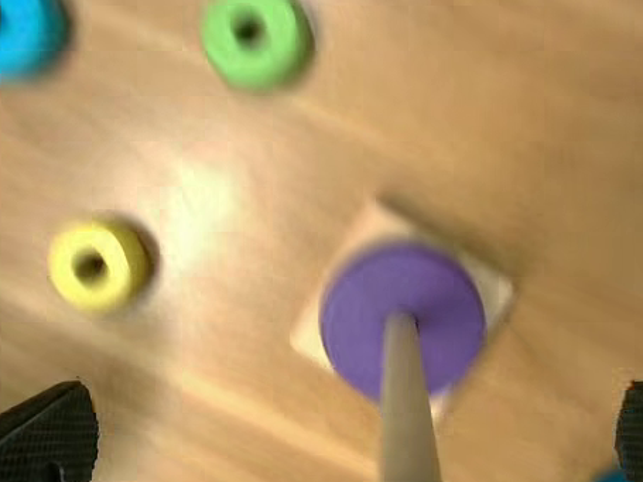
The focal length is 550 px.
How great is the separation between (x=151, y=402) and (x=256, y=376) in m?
0.062

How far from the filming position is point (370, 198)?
0.287 m

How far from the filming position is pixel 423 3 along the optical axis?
0.889 ft

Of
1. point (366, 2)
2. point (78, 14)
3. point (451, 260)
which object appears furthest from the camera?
point (78, 14)

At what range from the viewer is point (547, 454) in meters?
0.290

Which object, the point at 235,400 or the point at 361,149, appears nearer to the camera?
the point at 361,149

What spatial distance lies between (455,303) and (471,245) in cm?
4.6

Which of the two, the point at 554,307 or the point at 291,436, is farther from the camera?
the point at 291,436

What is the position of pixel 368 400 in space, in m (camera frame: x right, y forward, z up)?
(0.025, 0.300, -0.086)

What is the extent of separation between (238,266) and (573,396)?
0.191m

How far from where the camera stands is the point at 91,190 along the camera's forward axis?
0.306 meters

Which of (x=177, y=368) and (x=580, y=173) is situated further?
(x=177, y=368)

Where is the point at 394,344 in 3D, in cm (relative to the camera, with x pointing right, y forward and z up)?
(2.8, 21.3, -4.0)

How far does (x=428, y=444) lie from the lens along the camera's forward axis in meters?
0.131

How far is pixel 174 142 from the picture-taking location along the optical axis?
0.974ft

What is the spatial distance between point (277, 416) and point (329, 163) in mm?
141

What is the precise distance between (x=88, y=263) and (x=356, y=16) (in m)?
0.192

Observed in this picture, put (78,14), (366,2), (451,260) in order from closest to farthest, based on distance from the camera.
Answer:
(451,260) → (366,2) → (78,14)

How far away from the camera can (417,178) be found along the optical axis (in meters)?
0.282

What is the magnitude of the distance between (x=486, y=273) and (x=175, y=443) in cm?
19.6

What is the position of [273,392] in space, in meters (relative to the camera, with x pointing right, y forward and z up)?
(-0.026, 0.306, -0.082)

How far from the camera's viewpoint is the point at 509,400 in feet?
0.950

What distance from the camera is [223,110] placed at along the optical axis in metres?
0.291
